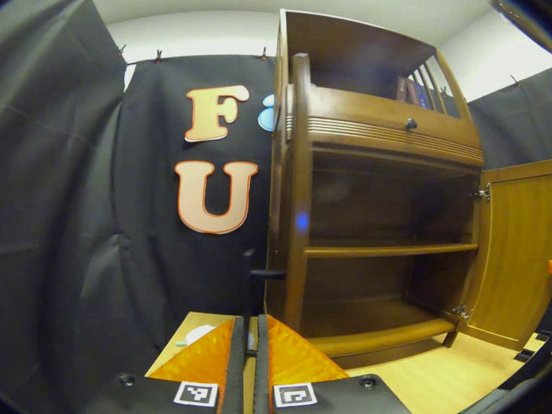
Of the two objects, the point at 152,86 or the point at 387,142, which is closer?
the point at 387,142

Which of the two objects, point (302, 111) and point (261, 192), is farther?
point (261, 192)

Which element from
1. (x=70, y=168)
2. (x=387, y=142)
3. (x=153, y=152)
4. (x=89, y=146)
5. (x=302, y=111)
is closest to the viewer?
(x=302, y=111)

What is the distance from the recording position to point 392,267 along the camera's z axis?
844 mm

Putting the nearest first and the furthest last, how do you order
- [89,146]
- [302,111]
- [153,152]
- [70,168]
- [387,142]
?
[302,111] < [387,142] < [70,168] < [89,146] < [153,152]

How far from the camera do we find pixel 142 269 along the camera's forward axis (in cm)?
90.6

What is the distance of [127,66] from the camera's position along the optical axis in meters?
0.928

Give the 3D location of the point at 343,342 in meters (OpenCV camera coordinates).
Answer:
(0.185, 0.401, 0.523)

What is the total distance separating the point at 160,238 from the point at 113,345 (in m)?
0.588

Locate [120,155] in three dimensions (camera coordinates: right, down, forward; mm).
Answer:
(-658, -254, 850)

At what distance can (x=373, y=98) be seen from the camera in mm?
480

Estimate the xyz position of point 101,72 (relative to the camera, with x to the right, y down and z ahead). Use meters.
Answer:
(-0.709, -0.649, 0.653)

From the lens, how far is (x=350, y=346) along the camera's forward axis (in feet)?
1.635

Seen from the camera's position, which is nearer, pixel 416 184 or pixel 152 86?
pixel 416 184

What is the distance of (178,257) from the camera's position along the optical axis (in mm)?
975

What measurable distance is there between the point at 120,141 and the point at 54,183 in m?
0.431

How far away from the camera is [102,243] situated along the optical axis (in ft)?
2.386

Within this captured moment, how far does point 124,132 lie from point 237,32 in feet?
3.001

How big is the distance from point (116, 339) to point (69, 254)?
1.455 ft

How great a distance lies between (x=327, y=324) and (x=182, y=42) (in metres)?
1.676

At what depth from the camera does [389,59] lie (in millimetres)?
716

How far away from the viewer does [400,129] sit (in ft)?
1.567

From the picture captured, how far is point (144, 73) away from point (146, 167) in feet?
2.032
